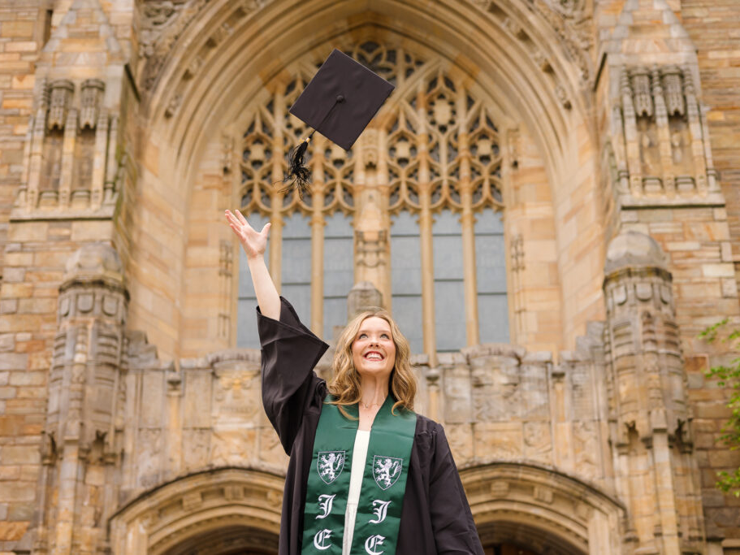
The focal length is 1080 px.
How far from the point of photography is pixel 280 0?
48.8 feet

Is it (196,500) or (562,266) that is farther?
(562,266)

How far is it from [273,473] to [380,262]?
4.13 meters

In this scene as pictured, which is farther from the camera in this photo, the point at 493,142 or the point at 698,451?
the point at 493,142

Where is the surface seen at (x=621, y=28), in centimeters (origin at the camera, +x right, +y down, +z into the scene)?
(303, -299, 1293)

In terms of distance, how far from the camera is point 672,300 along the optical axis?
35.6ft

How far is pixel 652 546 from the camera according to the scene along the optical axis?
9.96m

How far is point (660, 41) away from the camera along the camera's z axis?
1285cm

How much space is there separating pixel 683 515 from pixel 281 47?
8.70 metres

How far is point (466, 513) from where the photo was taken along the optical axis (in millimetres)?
3315

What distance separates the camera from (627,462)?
34.6 feet

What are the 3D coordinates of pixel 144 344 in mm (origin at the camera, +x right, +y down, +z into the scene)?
(-2401, 719, 11494)

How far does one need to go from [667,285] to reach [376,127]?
5.71 metres

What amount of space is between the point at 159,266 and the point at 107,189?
146 centimetres

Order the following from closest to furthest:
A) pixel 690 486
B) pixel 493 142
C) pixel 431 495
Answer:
pixel 431 495
pixel 690 486
pixel 493 142

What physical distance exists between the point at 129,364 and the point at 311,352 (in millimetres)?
8122

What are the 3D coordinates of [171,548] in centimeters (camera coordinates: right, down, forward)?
(-205, 280, 1115)

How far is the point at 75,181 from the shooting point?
12507mm

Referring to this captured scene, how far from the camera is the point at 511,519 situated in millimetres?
11010

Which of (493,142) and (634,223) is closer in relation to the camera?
(634,223)

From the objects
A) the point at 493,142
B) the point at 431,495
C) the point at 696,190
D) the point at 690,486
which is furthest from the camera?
the point at 493,142

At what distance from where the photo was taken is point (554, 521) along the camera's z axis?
35.5ft

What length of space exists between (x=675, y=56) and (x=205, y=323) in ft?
22.0
